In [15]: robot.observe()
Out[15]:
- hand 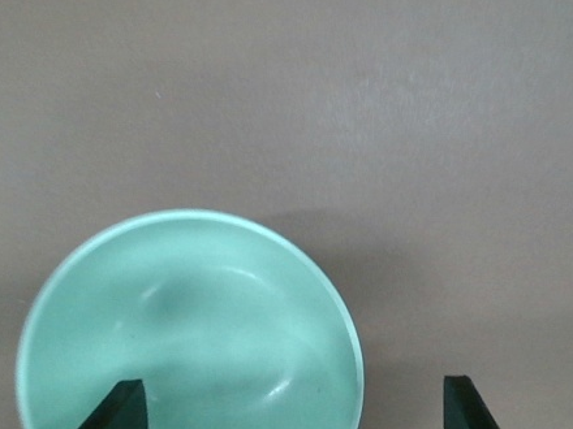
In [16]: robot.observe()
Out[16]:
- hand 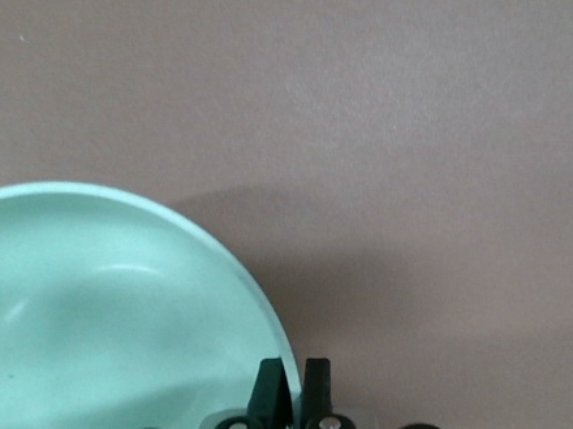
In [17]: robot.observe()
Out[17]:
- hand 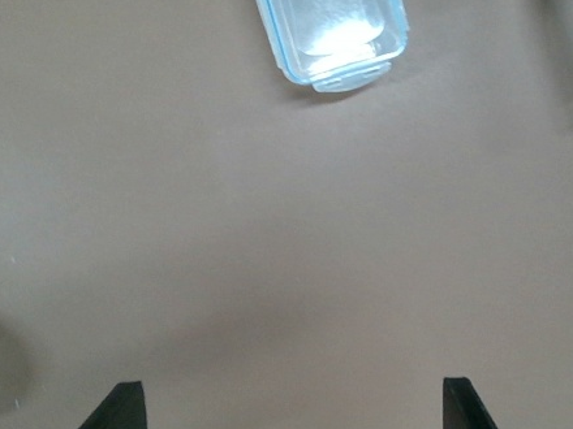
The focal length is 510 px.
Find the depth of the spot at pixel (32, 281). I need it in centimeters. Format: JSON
{"value_cm": 62.2}
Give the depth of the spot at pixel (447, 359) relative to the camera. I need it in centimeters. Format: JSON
{"value_cm": 60.6}
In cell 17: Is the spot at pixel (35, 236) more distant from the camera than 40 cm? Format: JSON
{"value": true}
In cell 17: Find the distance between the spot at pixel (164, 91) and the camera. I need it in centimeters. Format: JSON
{"value_cm": 58.5}
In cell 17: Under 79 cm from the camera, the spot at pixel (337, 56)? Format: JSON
{"value": true}
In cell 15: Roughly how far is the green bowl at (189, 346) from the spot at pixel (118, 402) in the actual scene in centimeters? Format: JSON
{"value_cm": 10.0}
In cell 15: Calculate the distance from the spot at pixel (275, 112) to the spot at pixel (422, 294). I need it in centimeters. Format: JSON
{"value_cm": 11.0}
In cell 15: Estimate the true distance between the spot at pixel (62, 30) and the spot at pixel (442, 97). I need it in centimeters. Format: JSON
{"value_cm": 17.9}
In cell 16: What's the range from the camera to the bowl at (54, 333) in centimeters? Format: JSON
{"value_cm": 18.4}
